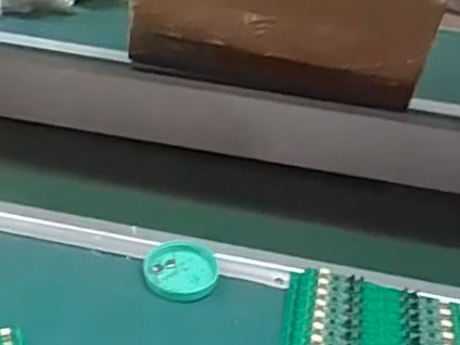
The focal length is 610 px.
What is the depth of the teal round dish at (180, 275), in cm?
55.7
